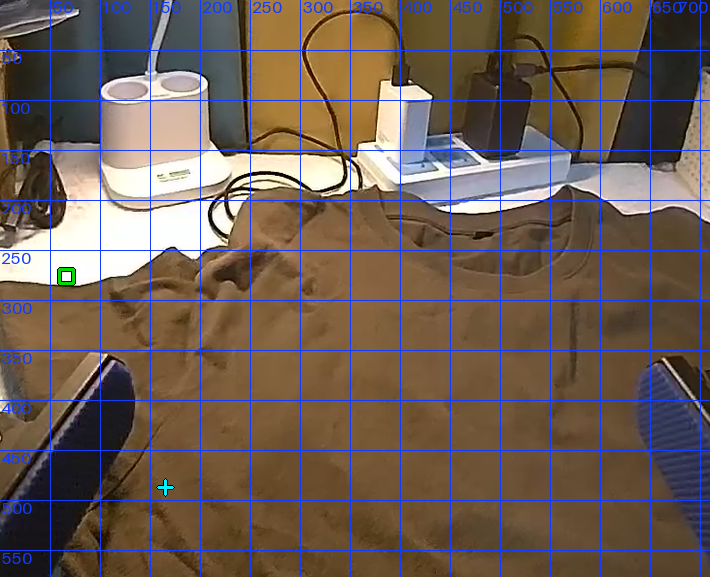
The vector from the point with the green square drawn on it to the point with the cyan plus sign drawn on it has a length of 17.8 centimeters.
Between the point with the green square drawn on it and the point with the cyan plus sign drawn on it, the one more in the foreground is the point with the cyan plus sign drawn on it.
